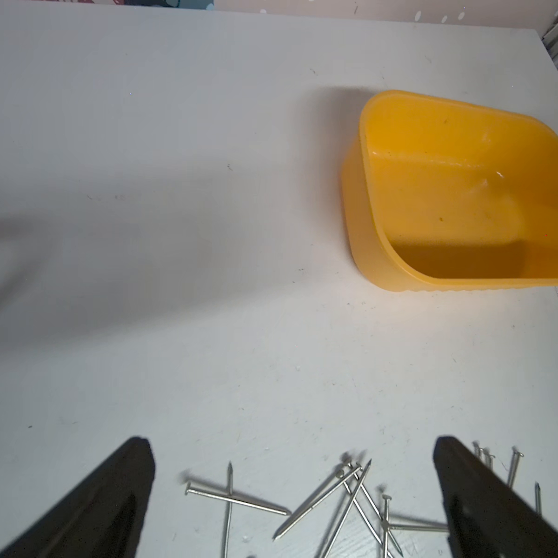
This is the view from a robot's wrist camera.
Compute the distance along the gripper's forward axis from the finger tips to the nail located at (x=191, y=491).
2.3 inches
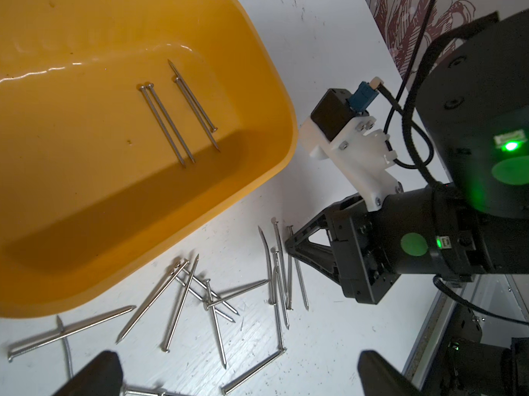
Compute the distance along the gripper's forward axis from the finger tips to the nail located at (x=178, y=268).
4.3 inches
